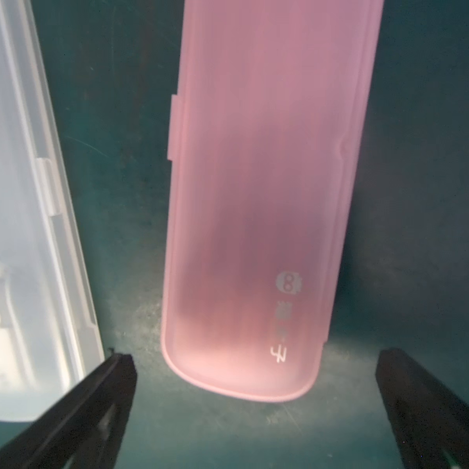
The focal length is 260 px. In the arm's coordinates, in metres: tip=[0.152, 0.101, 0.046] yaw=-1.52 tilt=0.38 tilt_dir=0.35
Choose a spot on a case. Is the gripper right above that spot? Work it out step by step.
Case: pixel (268, 103)
Going straight down, the gripper lands at: (268, 334)
Offset right in the image: about -0.002 m
Offset up in the image: about 0.100 m
Image right, in the arm's axes = (cos(yaw), sin(yaw)) = (cos(-1.52), sin(-1.52)) = (0.051, -0.999)
Image up, in the arm's axes = (-sin(yaw), cos(yaw)) = (0.999, 0.051)
Move = offset right * image right + offset up * image up = -0.002 * (0.051, -0.999) + 0.100 * (0.999, 0.051) = (0.100, 0.007) m
Goal = tip + move = (0.152, 0.101) + (0.100, 0.007) = (0.252, 0.108) m
Length of the move = sqrt(0.100^2 + 0.007^2) = 0.100 m
Lined up (within 0.02 m)? 0.100 >= 0.02, so no
